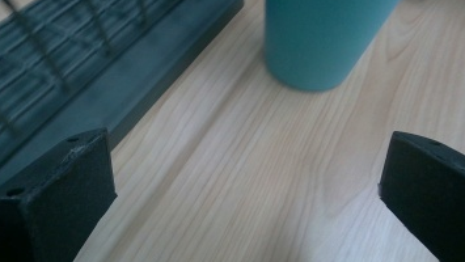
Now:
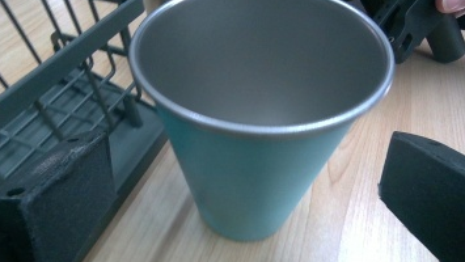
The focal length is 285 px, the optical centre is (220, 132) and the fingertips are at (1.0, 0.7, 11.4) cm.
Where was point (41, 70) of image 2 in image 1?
out of view
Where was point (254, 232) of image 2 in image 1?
[316, 83]
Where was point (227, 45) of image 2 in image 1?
out of view
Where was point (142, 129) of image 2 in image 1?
out of view
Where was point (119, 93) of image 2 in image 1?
out of view
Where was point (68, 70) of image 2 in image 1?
out of view
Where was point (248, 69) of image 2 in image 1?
out of view
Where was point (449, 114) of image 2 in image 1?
out of view
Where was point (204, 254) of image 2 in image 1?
[269, 98]
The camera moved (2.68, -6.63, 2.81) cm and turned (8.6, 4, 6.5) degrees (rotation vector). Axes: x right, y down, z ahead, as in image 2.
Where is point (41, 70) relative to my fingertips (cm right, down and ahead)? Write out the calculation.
Match in image 1: out of view, so can't triangulate
Depth ≈ 10.6 cm
Right of the camera = (x - centre x) * depth / focal length = (41 - 220) * 10.6 / 285 = -6.7 cm
Down from the camera = (y - centre y) * depth / focal length = (70 - 132) * 10.6 / 285 = -2.3 cm
Offset = (right, down, depth) - fingertips = (-6.7, -2.3, 10.6) - (1.0, 0.7, 11.4) = (-7.7, -3.0, -0.8) cm
Would the fingertips close on that exact spot? no
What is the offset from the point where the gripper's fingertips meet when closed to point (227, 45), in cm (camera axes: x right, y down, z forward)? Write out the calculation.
Match in image 1: out of view, so can't triangulate
Depth ≈ 13.5 cm
Right of the camera = (x - centre x) * depth / focal length = (227 - 220) * 13.5 / 285 = 0.3 cm
Down from the camera = (y - centre y) * depth / focal length = (45 - 132) * 13.5 / 285 = -4.1 cm
Offset = (right, down, depth) - fingertips = (0.3, -4.1, 13.5) - (1.0, 0.7, 11.4) = (-0.7, -4.8, 2.1) cm
Would the fingertips close on that exact spot? no
